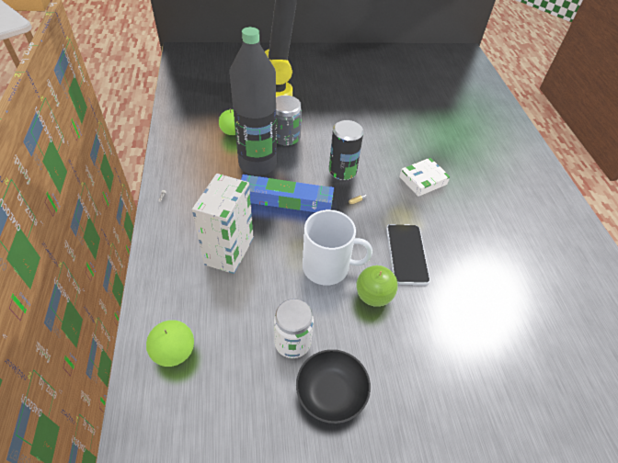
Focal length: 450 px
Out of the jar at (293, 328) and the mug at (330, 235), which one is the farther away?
The mug.
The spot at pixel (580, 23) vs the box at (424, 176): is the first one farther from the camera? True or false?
True.
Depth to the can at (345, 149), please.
Approximately 96.1 cm.
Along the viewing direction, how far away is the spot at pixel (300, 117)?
Approximately 105.7 cm.
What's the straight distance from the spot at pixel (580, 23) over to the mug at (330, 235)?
Approximately 230.8 cm.
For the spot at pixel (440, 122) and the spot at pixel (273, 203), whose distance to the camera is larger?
The spot at pixel (440, 122).
